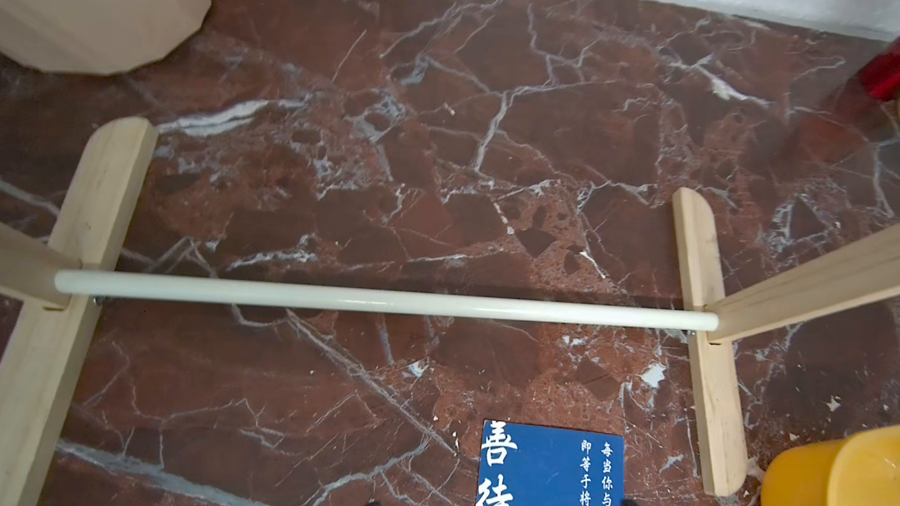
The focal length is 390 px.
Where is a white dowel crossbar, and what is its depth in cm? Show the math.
Location: (121, 285)
Endpoints: (54, 280), (718, 323)
Size in pixels = √((718 - 54)² + (323 - 280)²) = 665 px
True size ≈ 41.4 cm
Distance = focal length × true size / size in pixels = 390 × 41.4 / 665 = 24.3 cm
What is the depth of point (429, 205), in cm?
29.6
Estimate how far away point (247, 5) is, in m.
0.32
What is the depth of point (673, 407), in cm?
28.8
